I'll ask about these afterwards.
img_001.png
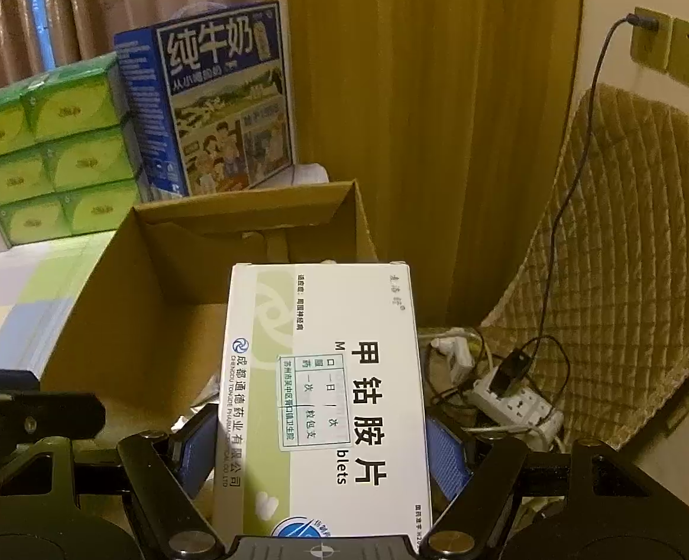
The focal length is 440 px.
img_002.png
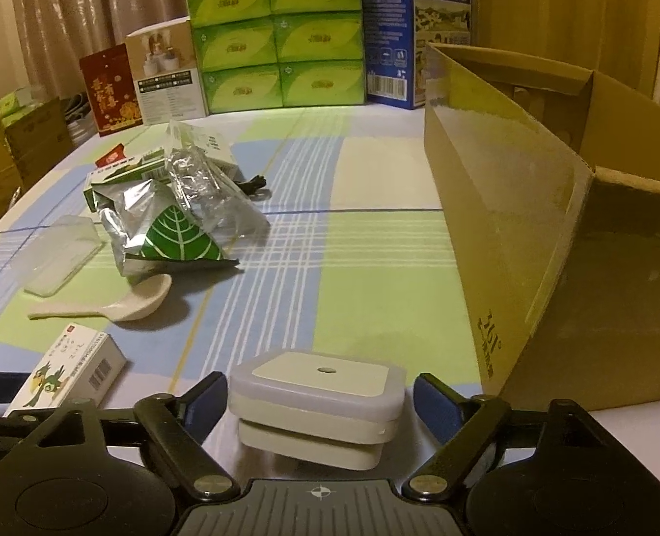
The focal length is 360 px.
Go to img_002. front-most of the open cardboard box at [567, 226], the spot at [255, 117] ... The open cardboard box at [567, 226]
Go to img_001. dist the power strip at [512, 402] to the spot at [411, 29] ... 60.7 centimetres
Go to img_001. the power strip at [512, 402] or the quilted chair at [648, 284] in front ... The quilted chair
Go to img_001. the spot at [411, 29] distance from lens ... 61.0 centimetres
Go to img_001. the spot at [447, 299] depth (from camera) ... 98.8 centimetres
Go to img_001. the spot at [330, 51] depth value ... 61.1 centimetres
